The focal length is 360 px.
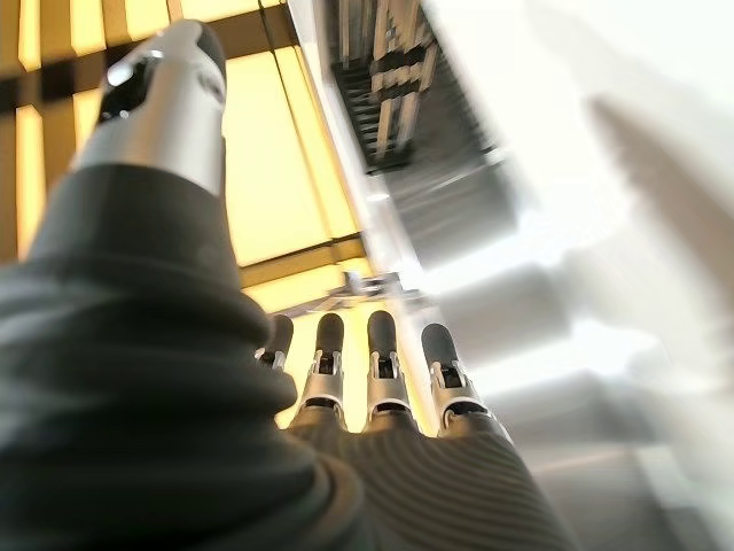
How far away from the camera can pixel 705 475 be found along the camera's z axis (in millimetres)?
404

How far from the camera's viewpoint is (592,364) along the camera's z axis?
1.595ft

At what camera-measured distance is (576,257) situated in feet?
1.682

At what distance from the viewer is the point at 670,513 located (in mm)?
411

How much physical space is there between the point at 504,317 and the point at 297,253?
37.7 cm

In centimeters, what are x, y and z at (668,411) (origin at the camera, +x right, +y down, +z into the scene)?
(38.9, 18.8, 43.5)

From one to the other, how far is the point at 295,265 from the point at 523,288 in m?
0.396

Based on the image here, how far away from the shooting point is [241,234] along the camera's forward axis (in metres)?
0.723

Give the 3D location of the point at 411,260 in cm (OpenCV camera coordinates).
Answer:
(10.4, 0.8, 54.3)

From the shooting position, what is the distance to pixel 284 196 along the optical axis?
74.6 centimetres

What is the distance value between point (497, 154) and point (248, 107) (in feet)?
1.796

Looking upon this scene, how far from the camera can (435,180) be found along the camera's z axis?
1.907ft

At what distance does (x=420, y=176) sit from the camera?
58.6 centimetres

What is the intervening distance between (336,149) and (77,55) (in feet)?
2.110

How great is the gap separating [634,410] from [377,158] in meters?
0.495

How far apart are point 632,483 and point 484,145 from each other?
0.501 m

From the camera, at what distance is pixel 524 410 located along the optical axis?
0.472m

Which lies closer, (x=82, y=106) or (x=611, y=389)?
(x=611, y=389)

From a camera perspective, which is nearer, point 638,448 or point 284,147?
point 638,448

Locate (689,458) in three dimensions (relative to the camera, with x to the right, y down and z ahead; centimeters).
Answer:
(40.4, 23.7, 42.0)

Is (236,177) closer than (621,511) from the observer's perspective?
No
